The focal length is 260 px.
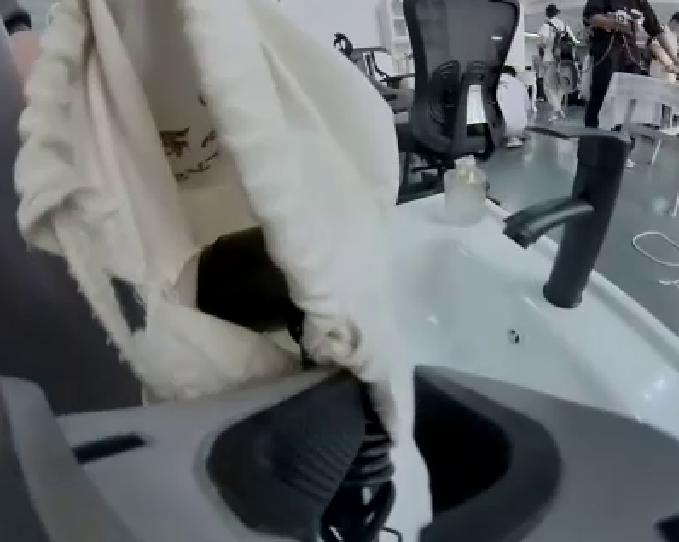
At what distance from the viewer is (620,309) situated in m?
0.171

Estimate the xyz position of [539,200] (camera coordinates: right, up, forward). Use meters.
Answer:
(1.152, 0.398, 1.172)

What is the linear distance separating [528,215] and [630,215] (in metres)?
1.585

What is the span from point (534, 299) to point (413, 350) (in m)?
0.146

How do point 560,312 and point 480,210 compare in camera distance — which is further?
point 480,210

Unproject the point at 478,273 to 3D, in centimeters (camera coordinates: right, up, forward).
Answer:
(16.9, -0.6, 28.7)

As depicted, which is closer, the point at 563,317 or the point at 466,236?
the point at 563,317

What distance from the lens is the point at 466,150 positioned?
34.93 inches

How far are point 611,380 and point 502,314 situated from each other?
12.3 centimetres

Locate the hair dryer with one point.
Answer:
(244, 282)

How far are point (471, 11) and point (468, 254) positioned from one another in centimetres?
96.4

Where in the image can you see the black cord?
[360,525]

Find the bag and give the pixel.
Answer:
(255, 132)

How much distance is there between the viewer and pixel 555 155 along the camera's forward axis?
1.605 m

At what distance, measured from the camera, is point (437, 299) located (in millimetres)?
279

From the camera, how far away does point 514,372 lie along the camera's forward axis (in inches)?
7.34

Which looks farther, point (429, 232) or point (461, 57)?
point (461, 57)

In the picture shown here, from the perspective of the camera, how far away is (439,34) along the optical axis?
2.093 feet

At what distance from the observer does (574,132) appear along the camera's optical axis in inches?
4.24

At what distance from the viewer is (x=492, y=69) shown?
0.750m
